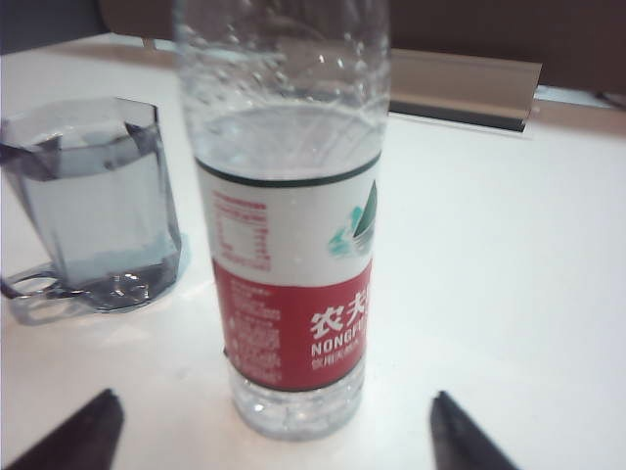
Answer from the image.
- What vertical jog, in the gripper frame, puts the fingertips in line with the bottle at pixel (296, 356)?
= down: 3.7 cm
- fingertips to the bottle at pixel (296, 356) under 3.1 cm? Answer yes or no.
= no
